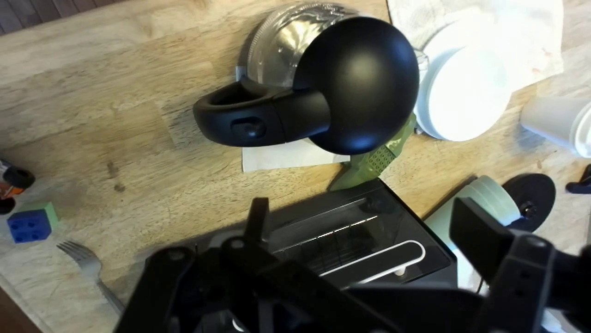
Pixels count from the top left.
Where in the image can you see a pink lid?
no pink lid visible
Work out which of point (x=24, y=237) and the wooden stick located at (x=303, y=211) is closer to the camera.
not visible
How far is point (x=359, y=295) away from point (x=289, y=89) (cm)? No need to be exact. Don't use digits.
twenty-one centimetres
